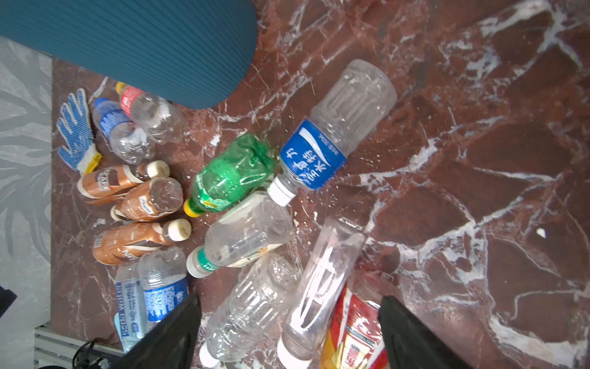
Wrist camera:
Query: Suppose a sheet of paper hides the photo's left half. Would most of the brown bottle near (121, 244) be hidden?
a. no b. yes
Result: b
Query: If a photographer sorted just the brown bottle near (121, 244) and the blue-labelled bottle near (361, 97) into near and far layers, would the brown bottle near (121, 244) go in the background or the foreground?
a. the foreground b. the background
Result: b
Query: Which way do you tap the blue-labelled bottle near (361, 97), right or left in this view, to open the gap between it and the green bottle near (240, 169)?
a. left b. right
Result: b
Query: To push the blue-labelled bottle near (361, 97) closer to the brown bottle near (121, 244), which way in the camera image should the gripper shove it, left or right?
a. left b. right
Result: a
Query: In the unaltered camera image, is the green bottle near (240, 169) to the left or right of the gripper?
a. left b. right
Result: a
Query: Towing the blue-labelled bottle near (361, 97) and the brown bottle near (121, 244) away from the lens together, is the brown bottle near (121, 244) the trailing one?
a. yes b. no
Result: b
